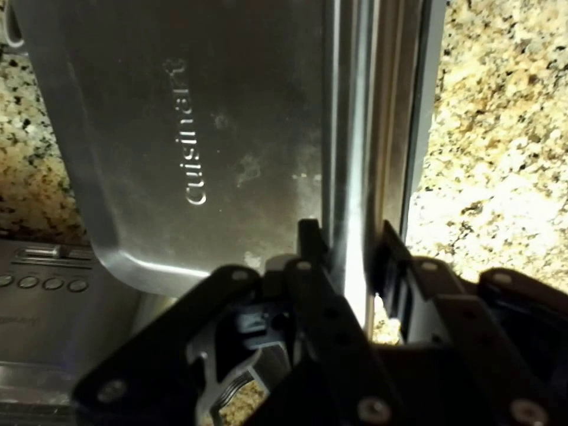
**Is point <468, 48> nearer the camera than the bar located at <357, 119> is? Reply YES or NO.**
NO

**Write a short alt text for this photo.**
A black robotic gripper reaches around the shiny metal bar of a Cuisinart appliance on a speckled counter.

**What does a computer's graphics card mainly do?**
It processes and renders the images that are shown on the screen.

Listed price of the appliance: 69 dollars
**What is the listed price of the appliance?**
The listed price is 69 dollars.

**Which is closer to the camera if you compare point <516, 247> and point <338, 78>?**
point <338, 78>

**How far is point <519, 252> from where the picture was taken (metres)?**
0.549 metres

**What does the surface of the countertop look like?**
It has a speckled, granite-like pattern in tan, cream and dark flecks.

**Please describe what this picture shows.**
The picture looks down on a silver-grey Cuisinart appliance on a speckled countertop, with a black gripper at its metal bar and part of another metallic item with buttons at the lower left.

